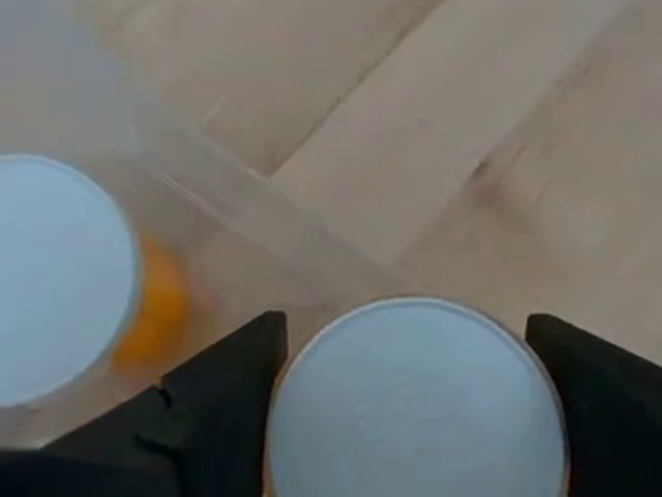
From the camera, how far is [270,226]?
0.188 m

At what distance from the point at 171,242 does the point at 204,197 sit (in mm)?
18

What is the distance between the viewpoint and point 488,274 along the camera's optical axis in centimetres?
19.3

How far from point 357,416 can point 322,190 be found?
0.118m

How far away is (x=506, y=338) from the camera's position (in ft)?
0.269

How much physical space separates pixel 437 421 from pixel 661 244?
158 mm

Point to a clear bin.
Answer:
[215, 185]

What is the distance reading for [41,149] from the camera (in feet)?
0.602

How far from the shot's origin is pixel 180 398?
0.071m

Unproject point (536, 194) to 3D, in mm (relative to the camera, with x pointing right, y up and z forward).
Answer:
(73, 19, 199)

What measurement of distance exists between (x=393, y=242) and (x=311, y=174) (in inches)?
1.38

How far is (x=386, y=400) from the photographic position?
0.081m

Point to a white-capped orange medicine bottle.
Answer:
[414,433]

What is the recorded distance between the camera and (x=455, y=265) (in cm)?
19.2

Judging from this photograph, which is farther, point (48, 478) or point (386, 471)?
point (386, 471)

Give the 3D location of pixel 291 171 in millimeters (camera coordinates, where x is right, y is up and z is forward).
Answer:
(-13, 25, 190)

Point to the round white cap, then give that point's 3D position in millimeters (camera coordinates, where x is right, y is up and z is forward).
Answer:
[306, 439], at (-3, -27, 81)

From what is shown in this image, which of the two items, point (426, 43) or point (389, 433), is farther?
point (426, 43)

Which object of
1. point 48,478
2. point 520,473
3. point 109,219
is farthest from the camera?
point 109,219

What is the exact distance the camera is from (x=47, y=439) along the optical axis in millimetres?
176
